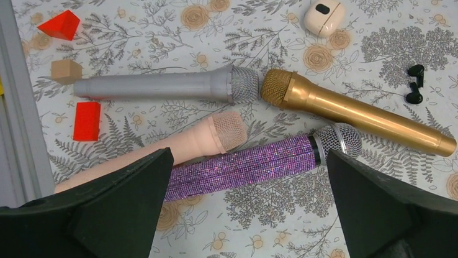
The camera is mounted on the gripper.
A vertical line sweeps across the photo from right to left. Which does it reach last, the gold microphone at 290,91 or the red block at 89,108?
The red block
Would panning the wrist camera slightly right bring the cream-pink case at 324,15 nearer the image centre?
Yes
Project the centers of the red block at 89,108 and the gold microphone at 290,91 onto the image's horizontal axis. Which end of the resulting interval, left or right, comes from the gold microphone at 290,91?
Right
